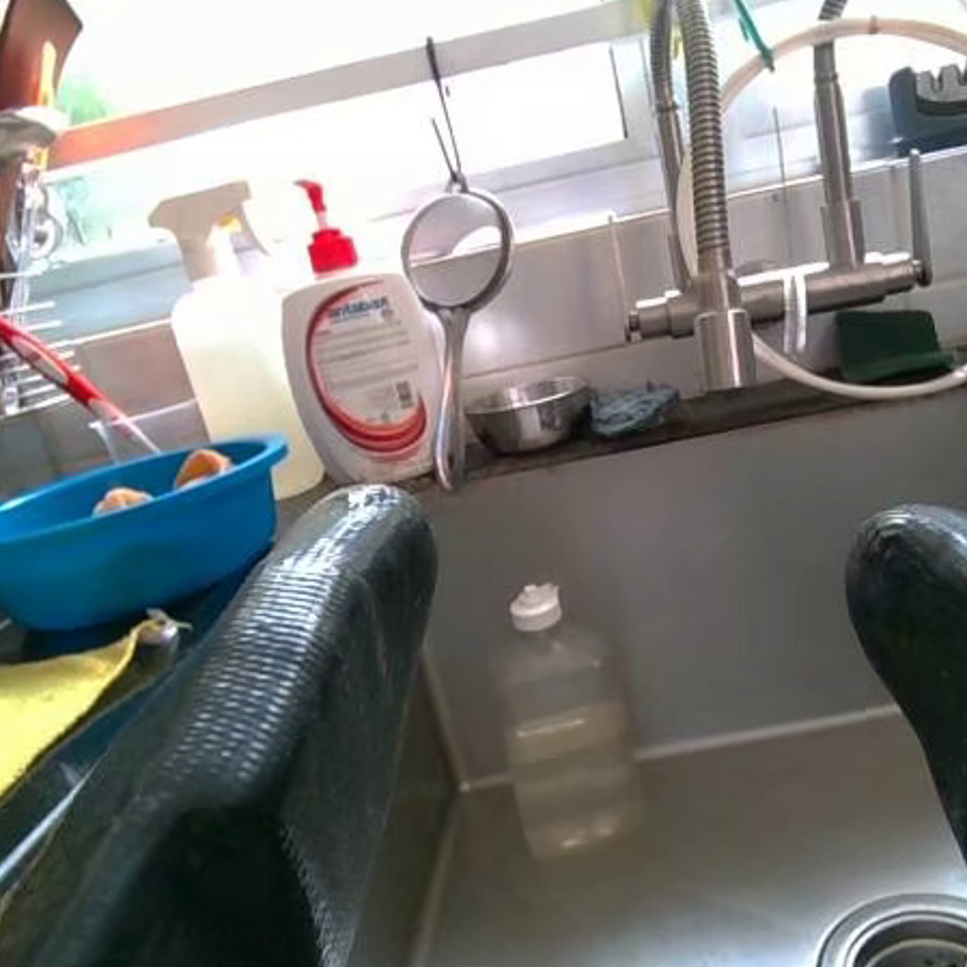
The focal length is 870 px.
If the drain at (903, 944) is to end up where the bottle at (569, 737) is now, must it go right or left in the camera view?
left
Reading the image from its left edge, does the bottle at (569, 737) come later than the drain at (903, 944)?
no
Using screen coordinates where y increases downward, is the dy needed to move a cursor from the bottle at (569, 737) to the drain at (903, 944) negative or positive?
positive
